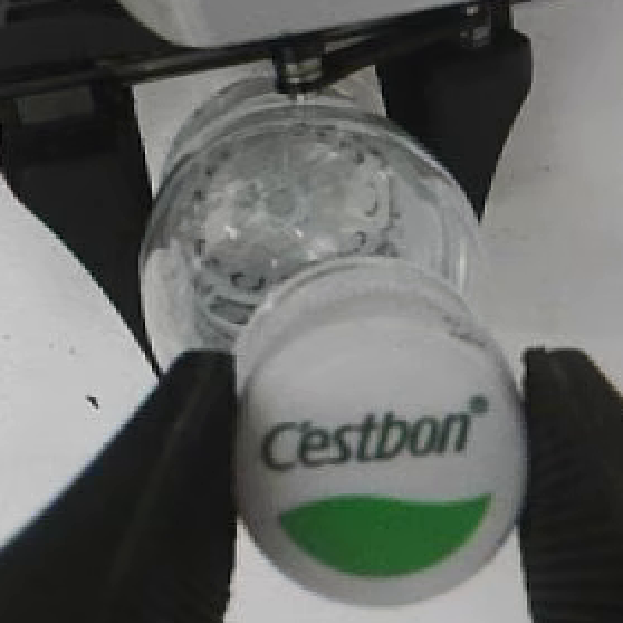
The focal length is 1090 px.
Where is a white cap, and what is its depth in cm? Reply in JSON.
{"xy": [378, 458], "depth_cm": 10.8}
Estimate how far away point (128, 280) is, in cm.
20.7
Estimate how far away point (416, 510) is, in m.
0.109
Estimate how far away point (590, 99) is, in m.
0.297
